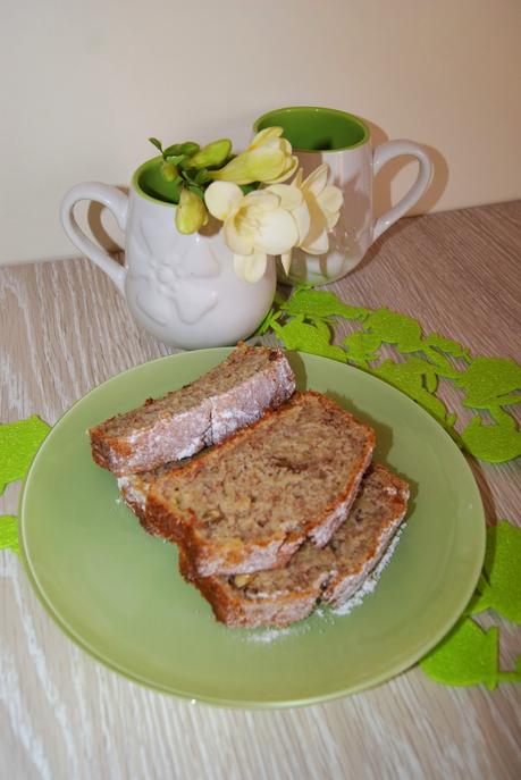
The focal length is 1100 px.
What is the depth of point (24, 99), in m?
0.62
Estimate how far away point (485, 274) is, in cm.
69.1
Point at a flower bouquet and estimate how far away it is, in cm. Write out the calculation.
Pixel: (252, 198)
Edge pixels: (150, 141), (332, 227)
Apparent size = sqrt((332 - 150)^2 + (227 - 141)^2) = 201 px
Actual size: about 9.7 cm
Depth = focal length * actual size / apparent size = 1100 * 9.7 / 201 = 53.1 cm
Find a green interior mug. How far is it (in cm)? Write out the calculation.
Pixel: (349, 176)
Edge pixels: (333, 108), (355, 265)
Apparent size = sqrt((355 - 333)^2 + (265 - 108)^2) = 159 px
Actual size: about 9.1 cm
Depth = focal length * actual size / apparent size = 1100 * 9.1 / 159 = 63.0 cm
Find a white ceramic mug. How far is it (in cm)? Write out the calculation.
Pixel: (171, 266)
Edge pixels: (78, 184), (249, 334)
Apparent size = sqrt((249 - 78)^2 + (334 - 184)^2) = 227 px
Actual size: about 11.8 cm
Depth = focal length * actual size / apparent size = 1100 * 11.8 / 227 = 57.2 cm
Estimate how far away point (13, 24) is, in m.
0.59
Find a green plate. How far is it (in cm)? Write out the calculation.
Pixel: (173, 614)
Edge pixels: (23, 553), (479, 560)
Apparent size = sqrt((479 - 23)^2 + (560 - 553)^2) = 456 px
Actual size: about 19.9 cm
Depth = focal length * actual size / apparent size = 1100 * 19.9 / 456 = 48.0 cm
